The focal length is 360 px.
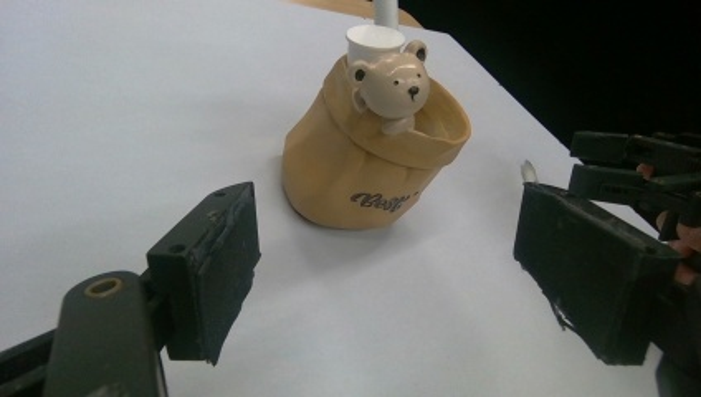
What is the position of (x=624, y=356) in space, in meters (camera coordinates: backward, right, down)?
(-0.070, 0.054, 0.031)

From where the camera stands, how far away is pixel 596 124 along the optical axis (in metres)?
0.993

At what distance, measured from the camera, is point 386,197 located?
184mm

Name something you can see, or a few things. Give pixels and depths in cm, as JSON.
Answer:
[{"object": "holder", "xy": [372, 166], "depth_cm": 16.8}]

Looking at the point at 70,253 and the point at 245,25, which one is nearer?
the point at 70,253

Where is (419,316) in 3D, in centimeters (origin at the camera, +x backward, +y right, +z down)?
(-19.3, 3.8, 6.4)

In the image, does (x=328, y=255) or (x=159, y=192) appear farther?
(x=328, y=255)

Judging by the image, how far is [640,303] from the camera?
0.067 meters

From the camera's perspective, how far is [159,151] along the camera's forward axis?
185mm

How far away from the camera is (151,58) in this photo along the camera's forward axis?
0.744 feet

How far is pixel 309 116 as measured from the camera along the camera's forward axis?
0.617 feet

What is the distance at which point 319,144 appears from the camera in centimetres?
17.5

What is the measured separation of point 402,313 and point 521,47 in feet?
3.794

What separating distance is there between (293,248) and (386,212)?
0.174ft

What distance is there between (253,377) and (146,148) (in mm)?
125

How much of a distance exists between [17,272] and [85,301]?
100 millimetres

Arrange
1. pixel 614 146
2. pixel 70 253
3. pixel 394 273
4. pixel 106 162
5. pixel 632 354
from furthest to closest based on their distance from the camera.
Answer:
pixel 614 146 > pixel 394 273 > pixel 106 162 > pixel 70 253 > pixel 632 354

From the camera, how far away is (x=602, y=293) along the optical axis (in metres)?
0.072
